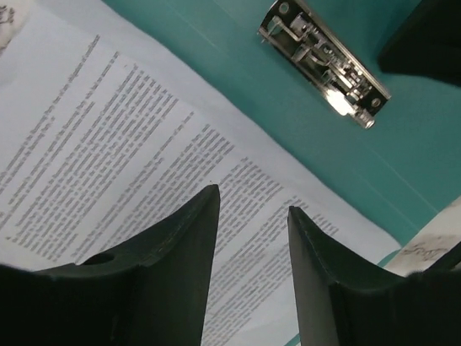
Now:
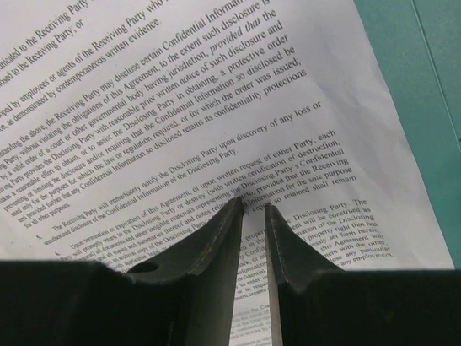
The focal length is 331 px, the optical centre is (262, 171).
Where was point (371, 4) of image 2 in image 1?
[195, 55]
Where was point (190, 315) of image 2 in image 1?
on the gripper
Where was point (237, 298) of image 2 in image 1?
hidden
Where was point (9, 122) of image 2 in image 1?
out of view
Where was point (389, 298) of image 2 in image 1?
on the gripper
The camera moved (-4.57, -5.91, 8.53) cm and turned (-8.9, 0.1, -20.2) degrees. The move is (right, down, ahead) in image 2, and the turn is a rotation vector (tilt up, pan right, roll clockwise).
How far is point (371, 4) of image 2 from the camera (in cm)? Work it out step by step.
Match in image 1: (195, 55)
Lens distortion: small
Without the rotation = (195, 55) rotated by (8.9, -0.1, 20.2) degrees = (246, -24)
Disparity in x = 246 - 371 = -125 px
Pixels from centre = 246 - 262 = -16 px
Depth = (focal length * move right - pixels from centre * move ahead) / disparity = (331 * (-4.57) - (-16) * 8.53) / (-125) = (-1512.67 - (-136.48)) / (-125) = -1376.19 / (-125) = 11.0 cm
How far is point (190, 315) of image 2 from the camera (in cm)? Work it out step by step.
Match in image 1: it moves with the camera, so can't triangulate
Depth by eye: about 6.2 cm
